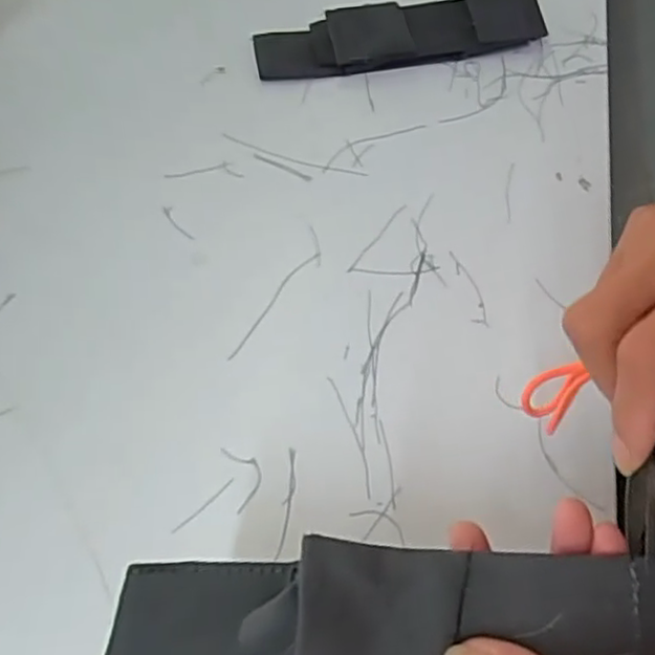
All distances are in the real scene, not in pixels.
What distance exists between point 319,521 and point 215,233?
167 millimetres

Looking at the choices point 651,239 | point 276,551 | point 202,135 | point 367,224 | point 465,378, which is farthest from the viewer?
point 202,135

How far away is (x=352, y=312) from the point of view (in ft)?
1.241

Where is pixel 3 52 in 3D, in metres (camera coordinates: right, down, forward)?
(-0.208, -0.180, 0.480)

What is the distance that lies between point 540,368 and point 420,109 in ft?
0.612

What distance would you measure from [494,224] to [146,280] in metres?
0.193

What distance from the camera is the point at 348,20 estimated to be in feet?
1.481

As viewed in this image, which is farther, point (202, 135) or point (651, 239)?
point (202, 135)

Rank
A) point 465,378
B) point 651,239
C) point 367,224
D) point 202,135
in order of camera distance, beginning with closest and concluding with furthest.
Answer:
point 651,239
point 465,378
point 367,224
point 202,135

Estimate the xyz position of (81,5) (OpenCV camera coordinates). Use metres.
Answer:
(-0.176, -0.232, 0.516)

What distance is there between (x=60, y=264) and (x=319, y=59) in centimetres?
20.1

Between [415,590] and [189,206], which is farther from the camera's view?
[189,206]

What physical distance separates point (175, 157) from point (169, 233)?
5.2 centimetres

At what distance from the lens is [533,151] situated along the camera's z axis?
16.71 inches

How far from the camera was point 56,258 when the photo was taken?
40.6 centimetres

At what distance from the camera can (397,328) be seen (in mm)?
373

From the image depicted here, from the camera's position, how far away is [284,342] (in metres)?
0.374

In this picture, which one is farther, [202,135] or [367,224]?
[202,135]

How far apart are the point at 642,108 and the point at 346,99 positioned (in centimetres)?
121.3

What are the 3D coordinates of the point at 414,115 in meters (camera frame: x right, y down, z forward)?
(0.055, -0.135, 0.437)

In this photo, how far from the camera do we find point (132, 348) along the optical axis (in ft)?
1.248

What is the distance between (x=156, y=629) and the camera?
247mm

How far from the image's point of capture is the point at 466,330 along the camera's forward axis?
1.220 feet
